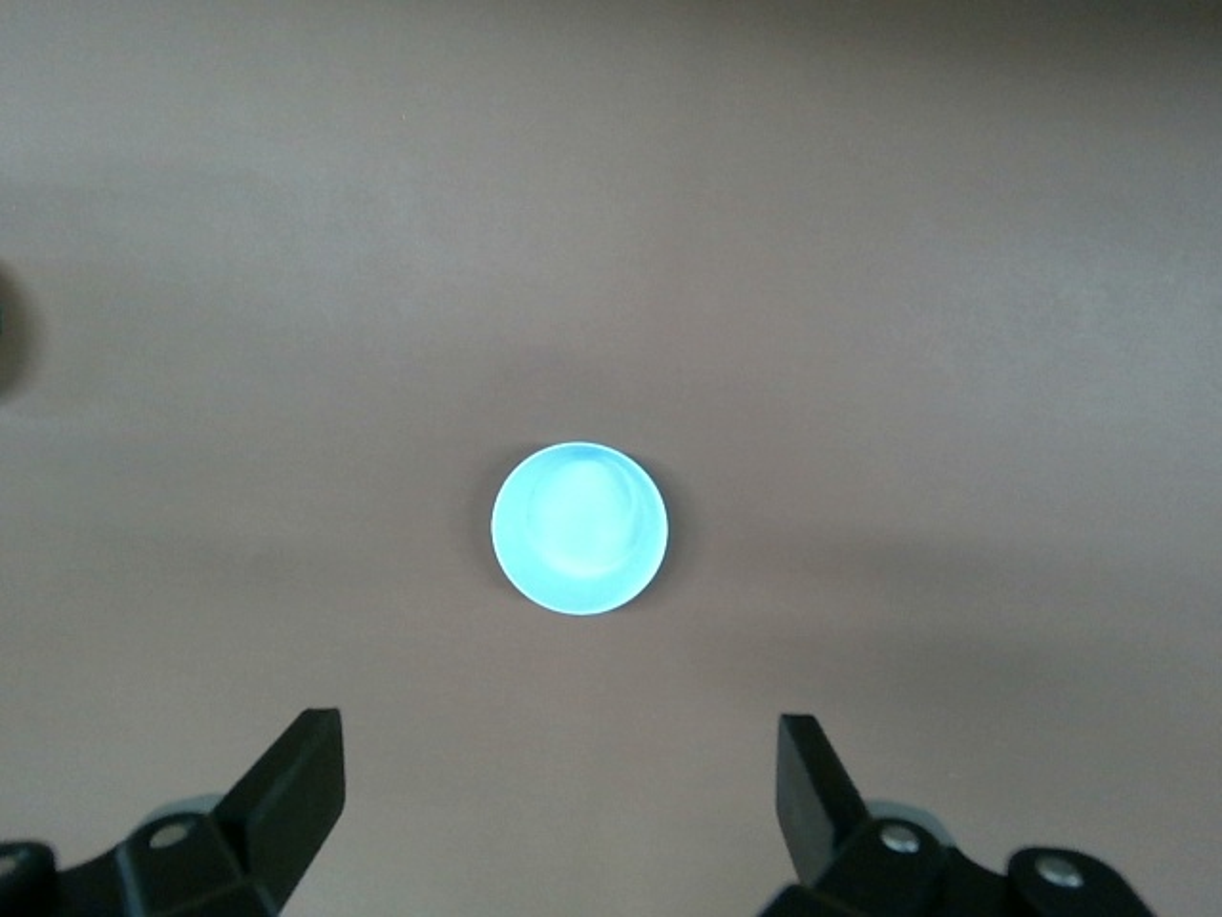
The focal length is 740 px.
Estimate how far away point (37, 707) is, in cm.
58.2
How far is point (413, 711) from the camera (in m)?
0.571
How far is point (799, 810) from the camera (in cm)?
12.9
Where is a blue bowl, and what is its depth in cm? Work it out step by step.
Position in the image: (579, 514)
Edges: (491, 529), (667, 529)
Span in pixels = 667 - 491 = 176 px
True span ≈ 12.5 cm
Distance = focal length * true span / span in pixels = 740 * 12.5 / 176 = 52.6 cm
